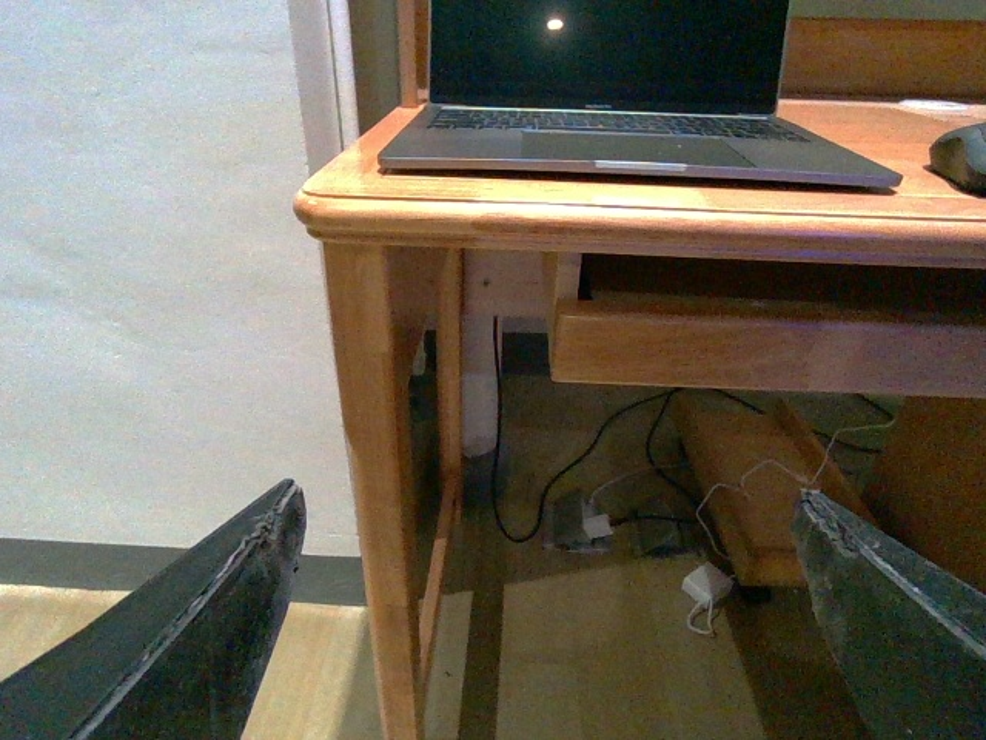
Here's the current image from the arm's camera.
hmm, the mouse at x=962, y=156... left of my hand or right? Reply in plain English.

That's right.

How close are the fingertips to the keyboard tray at x=754, y=333, distance-wise? Reply in plain English.

Around 29 cm, I'd say.

How far is the mouse at x=962, y=156 beyond where the jaws currently end, along the gripper axis? Reply in plain English.

31 cm ahead.

